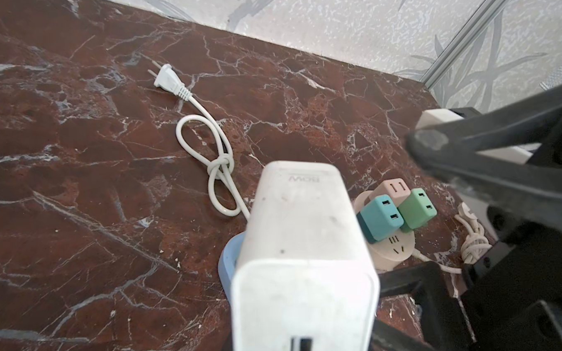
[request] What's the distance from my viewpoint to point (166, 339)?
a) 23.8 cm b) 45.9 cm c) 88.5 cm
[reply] a
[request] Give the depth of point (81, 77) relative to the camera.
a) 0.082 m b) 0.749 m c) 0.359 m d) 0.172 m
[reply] c
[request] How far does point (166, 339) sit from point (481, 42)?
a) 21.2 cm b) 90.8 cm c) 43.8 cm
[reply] b
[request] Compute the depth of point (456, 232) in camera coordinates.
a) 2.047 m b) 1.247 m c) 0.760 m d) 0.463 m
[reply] d
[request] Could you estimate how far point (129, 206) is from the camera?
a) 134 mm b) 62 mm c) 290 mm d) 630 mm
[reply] c
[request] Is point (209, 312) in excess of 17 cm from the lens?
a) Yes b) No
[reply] a
